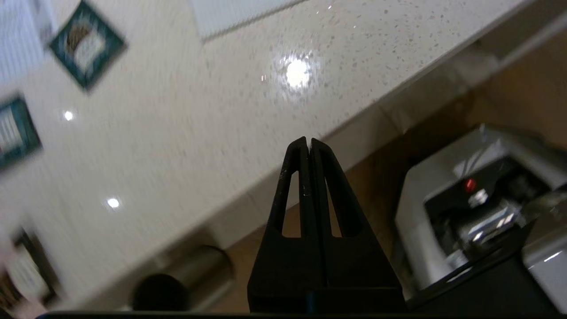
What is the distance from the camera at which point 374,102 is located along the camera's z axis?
0.842ft

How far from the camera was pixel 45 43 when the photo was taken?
1.068ft

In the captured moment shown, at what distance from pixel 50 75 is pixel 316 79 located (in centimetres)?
29.4

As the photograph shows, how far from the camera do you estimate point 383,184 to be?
1.066m

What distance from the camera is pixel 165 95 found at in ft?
0.964

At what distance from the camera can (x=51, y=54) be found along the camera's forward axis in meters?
0.322

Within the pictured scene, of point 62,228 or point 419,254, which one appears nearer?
point 62,228

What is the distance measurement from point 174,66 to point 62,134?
0.142 m

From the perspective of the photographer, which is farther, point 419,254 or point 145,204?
point 419,254

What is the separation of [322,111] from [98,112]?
0.769ft

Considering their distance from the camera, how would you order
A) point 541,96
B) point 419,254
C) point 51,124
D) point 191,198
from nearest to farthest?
1. point 191,198
2. point 51,124
3. point 419,254
4. point 541,96

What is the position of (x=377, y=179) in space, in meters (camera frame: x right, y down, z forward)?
(0.346, 0.058, 1.069)

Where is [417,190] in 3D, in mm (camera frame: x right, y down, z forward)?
(393, 77, 852)

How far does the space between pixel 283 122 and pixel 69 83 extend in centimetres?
24.3

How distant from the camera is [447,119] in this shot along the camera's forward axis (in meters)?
1.044

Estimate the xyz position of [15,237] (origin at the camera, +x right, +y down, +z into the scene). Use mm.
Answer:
(-279, 76, 301)

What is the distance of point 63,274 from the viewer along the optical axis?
0.289 m

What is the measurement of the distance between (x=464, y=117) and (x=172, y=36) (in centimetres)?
106.0

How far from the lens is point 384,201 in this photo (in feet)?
3.499

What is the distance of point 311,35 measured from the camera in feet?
0.896

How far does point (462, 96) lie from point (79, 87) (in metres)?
1.142

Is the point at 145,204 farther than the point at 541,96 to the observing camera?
No

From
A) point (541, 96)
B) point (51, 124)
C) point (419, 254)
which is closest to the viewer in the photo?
point (51, 124)
